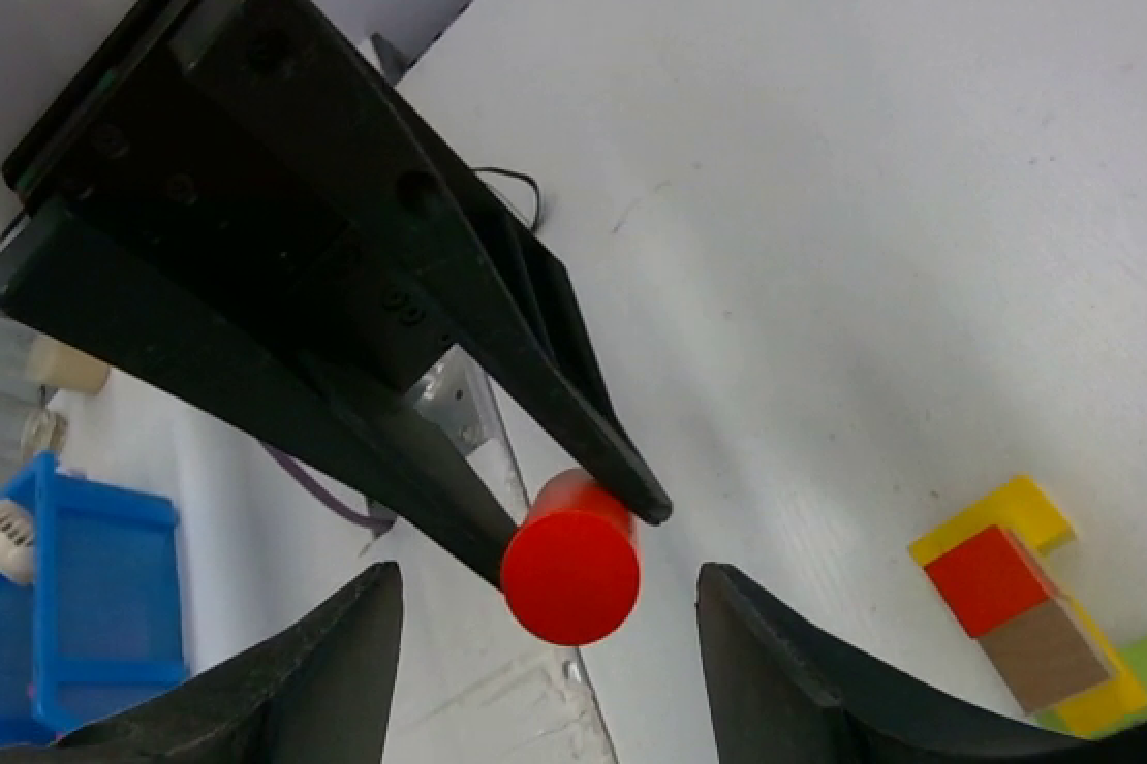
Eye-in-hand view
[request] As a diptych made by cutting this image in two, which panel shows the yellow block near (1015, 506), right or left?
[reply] right
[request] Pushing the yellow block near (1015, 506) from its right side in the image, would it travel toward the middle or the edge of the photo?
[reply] the middle
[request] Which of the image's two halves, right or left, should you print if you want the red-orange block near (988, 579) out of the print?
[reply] left
